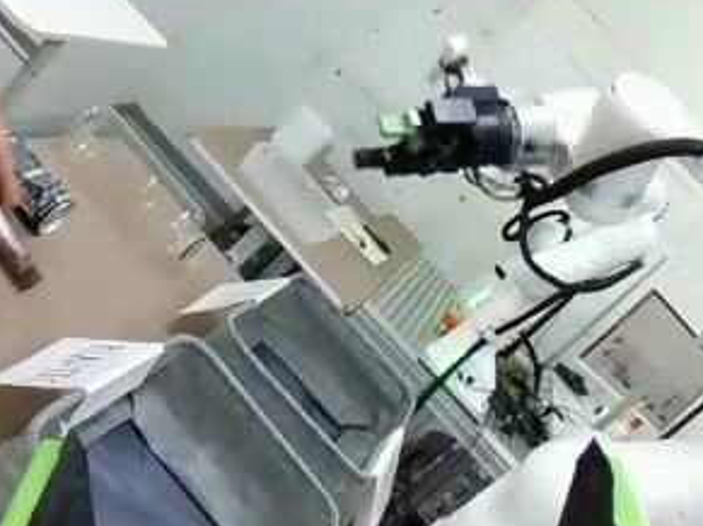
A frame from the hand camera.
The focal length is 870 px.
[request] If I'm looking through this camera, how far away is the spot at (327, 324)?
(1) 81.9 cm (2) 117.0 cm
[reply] (2) 117.0 cm
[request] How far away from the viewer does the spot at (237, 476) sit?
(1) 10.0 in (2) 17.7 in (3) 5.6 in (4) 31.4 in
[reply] (4) 31.4 in
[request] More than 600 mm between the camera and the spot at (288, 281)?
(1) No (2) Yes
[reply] (2) Yes
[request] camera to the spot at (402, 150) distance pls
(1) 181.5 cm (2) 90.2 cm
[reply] (2) 90.2 cm
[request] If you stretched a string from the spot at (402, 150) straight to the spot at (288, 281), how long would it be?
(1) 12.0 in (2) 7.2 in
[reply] (1) 12.0 in
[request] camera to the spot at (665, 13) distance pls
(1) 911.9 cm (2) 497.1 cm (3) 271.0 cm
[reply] (3) 271.0 cm
